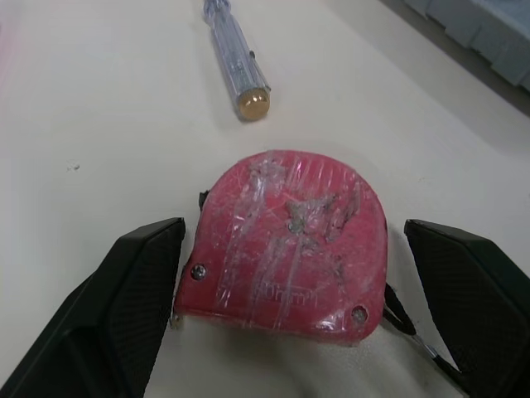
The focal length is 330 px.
Is the red tape measure at (286,240) small enough across to fit a 7 cm opening? Reply YES or NO.
YES
i need the depth for the red tape measure at (286,240)
Reply in plain English.
Its depth is about 8.5 cm.
